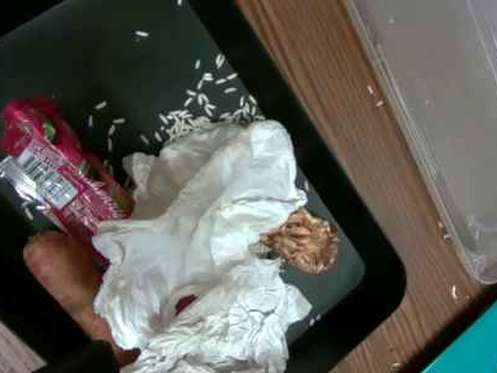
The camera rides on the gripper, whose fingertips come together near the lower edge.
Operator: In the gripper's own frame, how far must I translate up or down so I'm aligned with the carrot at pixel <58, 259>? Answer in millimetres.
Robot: down: 34 mm
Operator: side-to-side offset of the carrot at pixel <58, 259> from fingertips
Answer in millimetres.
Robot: left: 128 mm
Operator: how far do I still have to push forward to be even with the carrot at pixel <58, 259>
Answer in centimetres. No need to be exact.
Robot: ~10 cm
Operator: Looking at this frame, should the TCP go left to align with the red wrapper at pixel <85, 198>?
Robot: yep
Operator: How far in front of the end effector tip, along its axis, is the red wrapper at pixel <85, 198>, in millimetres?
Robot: ~103 mm
